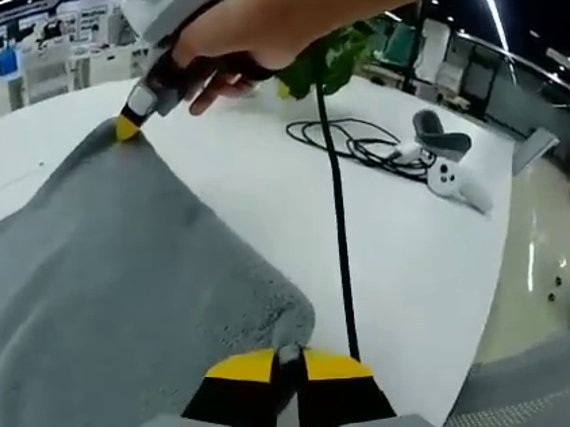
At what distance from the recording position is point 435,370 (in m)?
0.19

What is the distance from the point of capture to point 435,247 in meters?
0.33

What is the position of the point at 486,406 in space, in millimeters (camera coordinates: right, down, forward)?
(166, 160, 153)

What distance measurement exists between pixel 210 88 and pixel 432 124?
2.075 ft

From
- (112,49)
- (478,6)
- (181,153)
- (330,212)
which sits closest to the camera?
(330,212)

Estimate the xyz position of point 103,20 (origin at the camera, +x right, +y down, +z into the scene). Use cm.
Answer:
(-222.8, -231.9, 234.2)

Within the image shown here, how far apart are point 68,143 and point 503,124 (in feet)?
21.82

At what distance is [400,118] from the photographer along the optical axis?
2.911 feet

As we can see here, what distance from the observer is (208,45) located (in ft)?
0.57

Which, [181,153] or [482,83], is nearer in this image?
[181,153]

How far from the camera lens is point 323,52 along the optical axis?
51.3 cm

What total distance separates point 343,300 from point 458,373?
5.08 inches

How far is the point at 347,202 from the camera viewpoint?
383mm

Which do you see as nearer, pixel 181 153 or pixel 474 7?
pixel 181 153

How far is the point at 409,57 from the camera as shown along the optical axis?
1456 mm

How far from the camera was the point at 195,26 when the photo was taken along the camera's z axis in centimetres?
16.8

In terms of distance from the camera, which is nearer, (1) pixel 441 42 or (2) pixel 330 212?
(2) pixel 330 212

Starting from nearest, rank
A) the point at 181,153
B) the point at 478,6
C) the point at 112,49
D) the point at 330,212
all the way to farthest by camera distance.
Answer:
1. the point at 330,212
2. the point at 181,153
3. the point at 112,49
4. the point at 478,6

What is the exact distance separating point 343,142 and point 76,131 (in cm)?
56.4

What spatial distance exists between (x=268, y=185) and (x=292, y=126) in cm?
26.1

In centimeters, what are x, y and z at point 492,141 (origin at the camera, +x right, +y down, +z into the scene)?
(96.5, -35.0, 105.8)

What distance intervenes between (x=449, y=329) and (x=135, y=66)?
2917mm

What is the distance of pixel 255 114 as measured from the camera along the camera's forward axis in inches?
24.94
